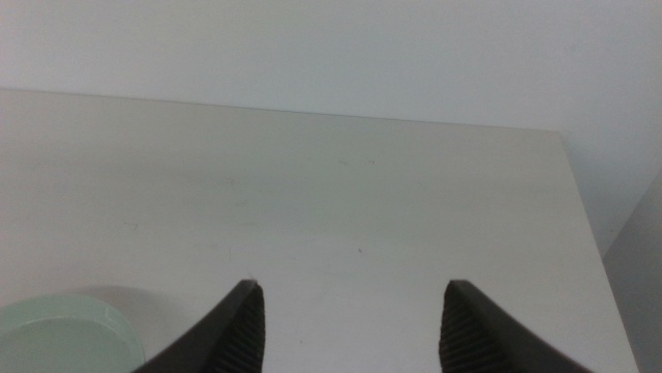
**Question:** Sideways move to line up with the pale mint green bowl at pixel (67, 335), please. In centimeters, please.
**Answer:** From here, 21.9 centimeters left.

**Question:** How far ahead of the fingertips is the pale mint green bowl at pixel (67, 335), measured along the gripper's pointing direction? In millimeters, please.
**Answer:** Approx. 213 millimeters.

